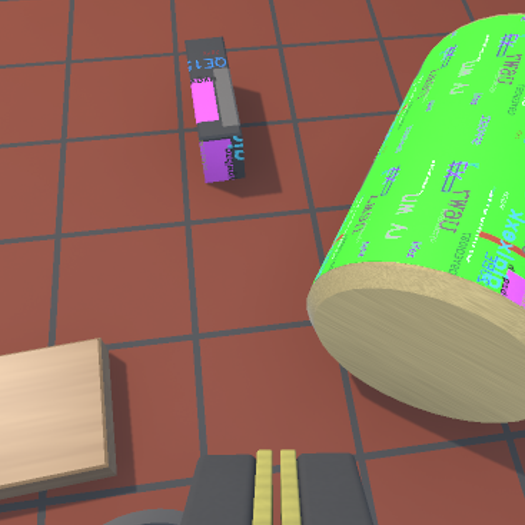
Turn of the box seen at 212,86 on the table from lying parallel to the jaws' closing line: 81 degrees
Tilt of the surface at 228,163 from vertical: 0 degrees
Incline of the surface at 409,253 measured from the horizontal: 22 degrees
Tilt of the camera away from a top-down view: 32 degrees
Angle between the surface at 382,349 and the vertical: 0 degrees
